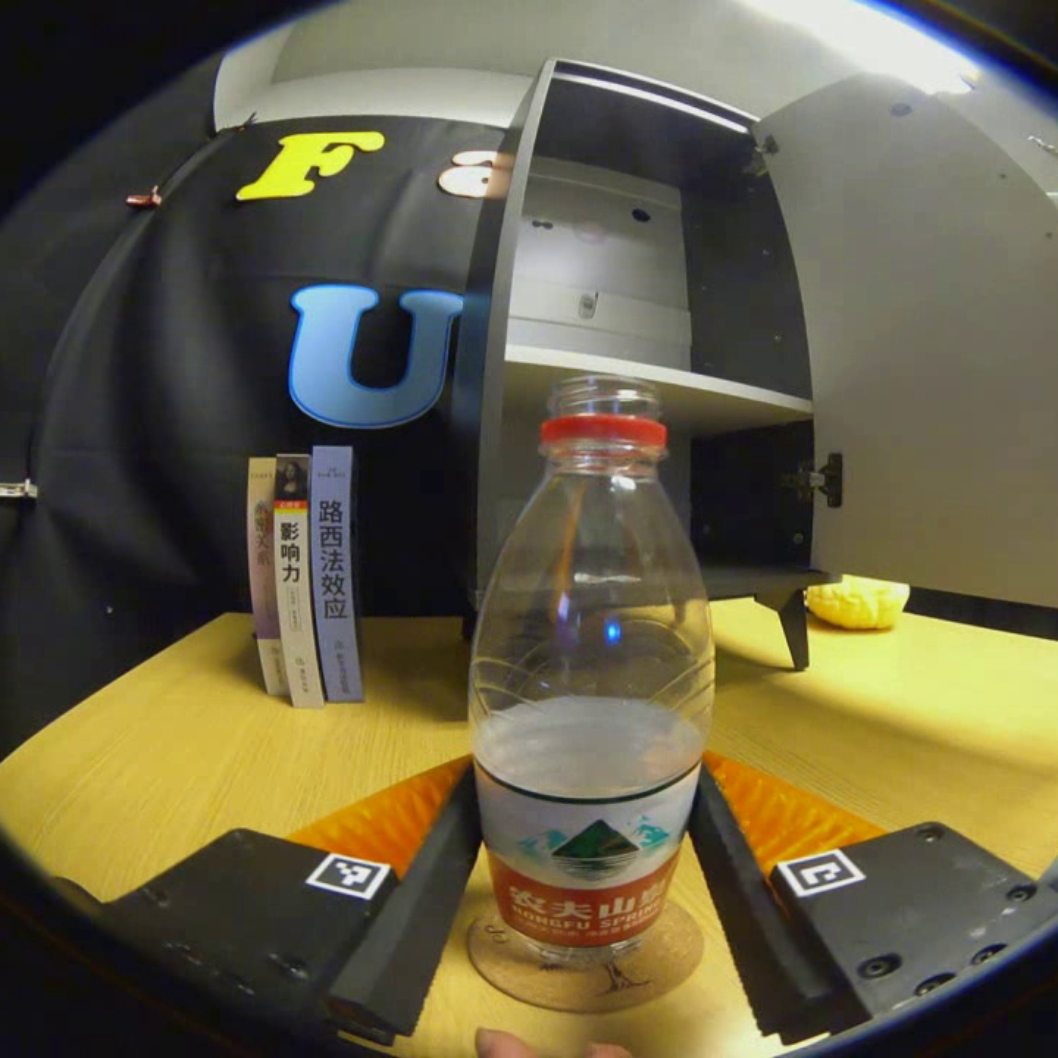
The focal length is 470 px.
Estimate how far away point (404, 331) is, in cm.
68.6
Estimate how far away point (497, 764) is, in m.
0.10
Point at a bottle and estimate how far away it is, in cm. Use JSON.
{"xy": [594, 648], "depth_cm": 9.4}
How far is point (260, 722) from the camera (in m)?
0.31
